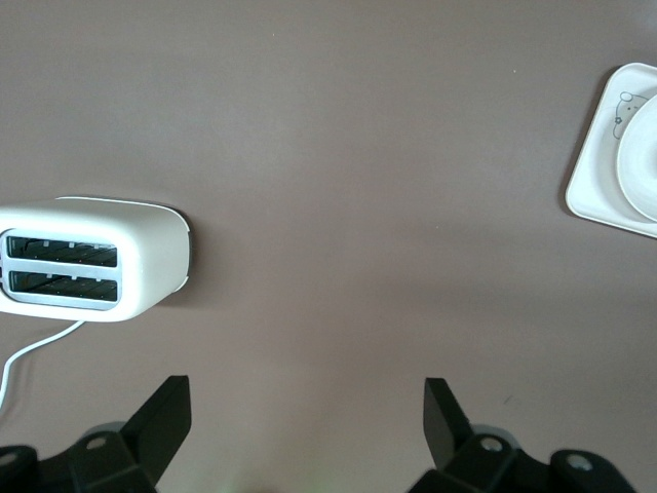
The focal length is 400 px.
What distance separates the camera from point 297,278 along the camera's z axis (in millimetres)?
621

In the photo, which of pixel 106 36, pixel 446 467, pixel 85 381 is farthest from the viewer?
pixel 85 381

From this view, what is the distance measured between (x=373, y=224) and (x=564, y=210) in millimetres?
290

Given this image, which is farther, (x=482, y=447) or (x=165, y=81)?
(x=165, y=81)

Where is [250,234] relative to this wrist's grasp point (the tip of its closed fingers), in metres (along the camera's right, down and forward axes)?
(-0.113, -0.087, 0.446)

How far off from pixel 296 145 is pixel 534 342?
0.486 metres

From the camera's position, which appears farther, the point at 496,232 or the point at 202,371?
the point at 202,371

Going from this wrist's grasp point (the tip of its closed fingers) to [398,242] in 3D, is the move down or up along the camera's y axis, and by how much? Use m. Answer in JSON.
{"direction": "up", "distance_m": 0.075}

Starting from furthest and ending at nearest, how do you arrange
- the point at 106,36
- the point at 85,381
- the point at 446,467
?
1. the point at 85,381
2. the point at 106,36
3. the point at 446,467

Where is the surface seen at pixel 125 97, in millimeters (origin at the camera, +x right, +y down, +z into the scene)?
(-301, -225, 576)

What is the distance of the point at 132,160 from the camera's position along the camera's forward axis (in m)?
0.592

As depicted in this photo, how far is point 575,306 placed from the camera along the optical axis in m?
0.623

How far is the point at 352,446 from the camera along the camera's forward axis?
26.47 inches

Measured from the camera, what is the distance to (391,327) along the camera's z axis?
633 millimetres

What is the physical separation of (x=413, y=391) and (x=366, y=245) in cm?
25.6

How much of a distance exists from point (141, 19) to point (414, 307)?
58.1 cm

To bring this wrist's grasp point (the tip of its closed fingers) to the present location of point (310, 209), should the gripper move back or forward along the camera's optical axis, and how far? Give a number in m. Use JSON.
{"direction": "forward", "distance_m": 0.438}

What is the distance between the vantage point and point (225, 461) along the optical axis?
68.1cm

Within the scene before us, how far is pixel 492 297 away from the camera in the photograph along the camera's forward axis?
0.622 metres

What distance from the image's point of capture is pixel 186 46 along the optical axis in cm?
56.3

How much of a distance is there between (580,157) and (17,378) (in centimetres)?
95.8

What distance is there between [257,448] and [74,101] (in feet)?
2.027

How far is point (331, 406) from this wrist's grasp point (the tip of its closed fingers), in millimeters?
533

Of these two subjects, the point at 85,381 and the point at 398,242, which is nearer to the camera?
the point at 398,242

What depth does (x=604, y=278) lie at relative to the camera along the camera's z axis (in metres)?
0.615

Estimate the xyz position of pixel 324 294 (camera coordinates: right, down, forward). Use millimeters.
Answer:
(-11, 68, 625)

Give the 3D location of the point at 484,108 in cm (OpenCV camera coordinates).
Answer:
(22.1, -20.7, 57.3)
